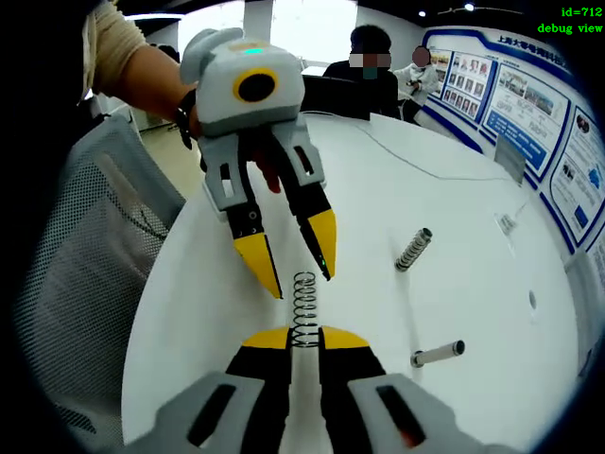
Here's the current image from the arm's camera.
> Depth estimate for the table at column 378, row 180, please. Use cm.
Around 29.9 centimeters.
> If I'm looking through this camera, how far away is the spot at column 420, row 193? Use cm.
That's 29.1 centimeters.
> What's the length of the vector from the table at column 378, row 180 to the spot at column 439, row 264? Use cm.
Best guess: 16.3 centimeters.
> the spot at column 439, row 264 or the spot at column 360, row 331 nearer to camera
The spot at column 360, row 331 is closest.
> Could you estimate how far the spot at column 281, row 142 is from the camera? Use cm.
Its depth is about 13.8 centimeters.
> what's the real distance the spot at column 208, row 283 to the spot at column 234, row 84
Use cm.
Just about 16.4 centimeters.
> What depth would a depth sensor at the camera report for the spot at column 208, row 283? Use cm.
Roughly 16.8 centimeters from the viewpoint.
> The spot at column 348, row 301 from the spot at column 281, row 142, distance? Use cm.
Around 14.5 centimeters, point to point.
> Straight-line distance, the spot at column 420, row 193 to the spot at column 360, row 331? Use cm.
They're about 25.1 centimeters apart.
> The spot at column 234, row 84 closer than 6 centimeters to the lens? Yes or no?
No.
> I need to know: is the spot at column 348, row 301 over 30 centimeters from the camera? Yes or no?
No.
